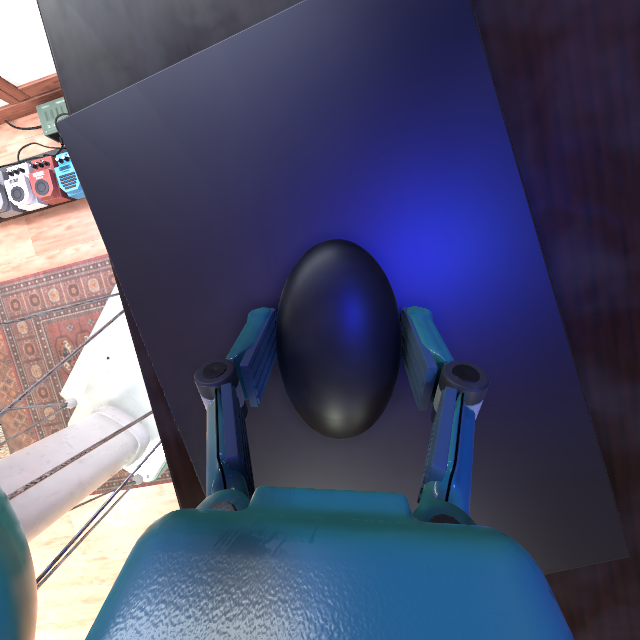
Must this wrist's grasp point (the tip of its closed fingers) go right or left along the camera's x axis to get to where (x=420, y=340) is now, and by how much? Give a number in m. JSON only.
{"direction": "right", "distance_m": 0.032}

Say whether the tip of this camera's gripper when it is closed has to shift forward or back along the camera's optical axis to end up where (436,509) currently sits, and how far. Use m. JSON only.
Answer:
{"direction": "back", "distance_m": 0.076}

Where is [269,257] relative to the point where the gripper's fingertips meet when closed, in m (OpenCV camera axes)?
(-0.037, -0.044, 0.016)

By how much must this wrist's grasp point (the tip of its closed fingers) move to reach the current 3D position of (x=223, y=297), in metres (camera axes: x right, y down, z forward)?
(-0.064, -0.022, 0.021)

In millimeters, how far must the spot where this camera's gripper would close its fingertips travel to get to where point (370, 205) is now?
72

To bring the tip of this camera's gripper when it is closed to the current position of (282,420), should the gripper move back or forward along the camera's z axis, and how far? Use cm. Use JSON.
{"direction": "forward", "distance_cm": 2.5}

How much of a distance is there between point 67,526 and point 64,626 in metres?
0.456

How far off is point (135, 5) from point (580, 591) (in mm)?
446

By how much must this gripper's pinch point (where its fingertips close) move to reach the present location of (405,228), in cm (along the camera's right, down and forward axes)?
(3.6, -5.7, 0.8)

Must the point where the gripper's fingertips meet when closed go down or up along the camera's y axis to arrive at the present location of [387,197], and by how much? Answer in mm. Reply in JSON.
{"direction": "up", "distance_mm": 73}

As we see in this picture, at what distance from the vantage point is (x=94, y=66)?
166mm

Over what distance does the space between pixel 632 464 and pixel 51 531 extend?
1.723 m

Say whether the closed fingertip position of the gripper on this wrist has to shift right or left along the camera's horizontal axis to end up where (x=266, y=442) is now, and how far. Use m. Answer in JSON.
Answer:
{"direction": "left", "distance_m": 0.040}

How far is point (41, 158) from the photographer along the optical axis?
2.835 ft

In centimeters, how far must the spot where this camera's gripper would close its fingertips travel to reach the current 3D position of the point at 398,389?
4.9

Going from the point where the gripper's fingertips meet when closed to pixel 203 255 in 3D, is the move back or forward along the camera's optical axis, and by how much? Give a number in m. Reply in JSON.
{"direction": "forward", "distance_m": 0.019}

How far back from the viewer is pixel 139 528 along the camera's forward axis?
1049 millimetres

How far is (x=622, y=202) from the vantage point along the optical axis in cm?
14.9

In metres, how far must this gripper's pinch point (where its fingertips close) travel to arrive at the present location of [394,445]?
0.073

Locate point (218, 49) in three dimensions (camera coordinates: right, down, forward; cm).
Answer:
(-5.3, -14.1, 14.3)
